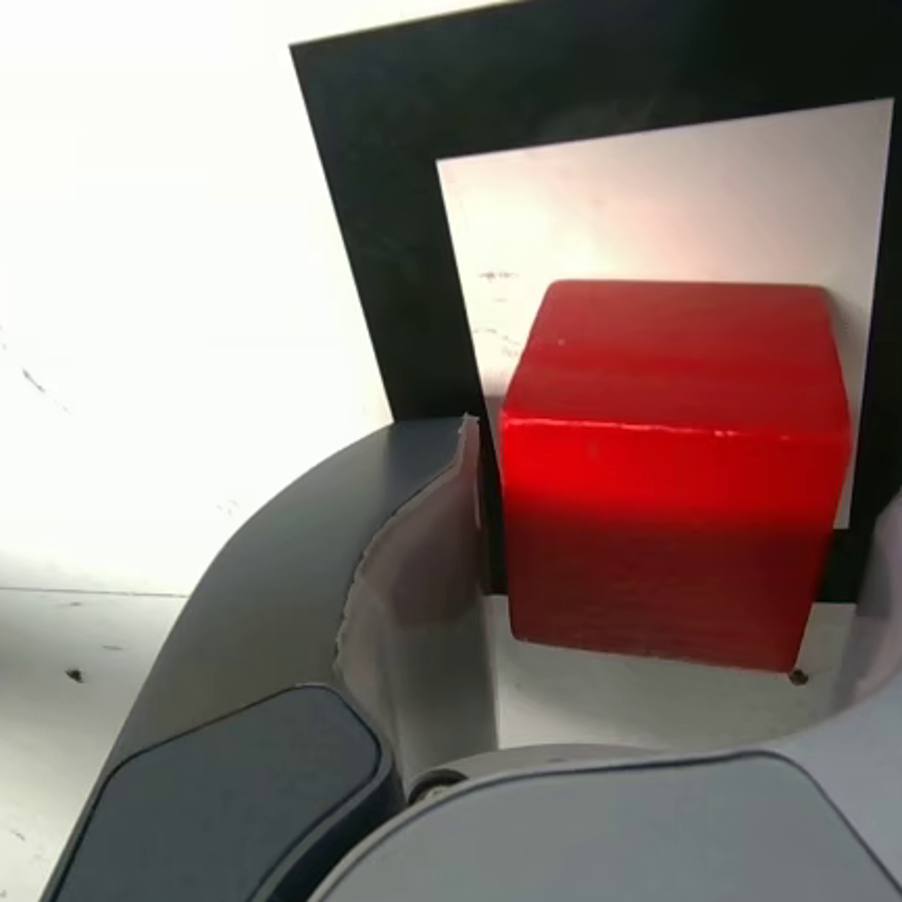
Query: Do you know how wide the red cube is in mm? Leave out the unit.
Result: 40
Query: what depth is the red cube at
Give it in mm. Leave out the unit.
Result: 96
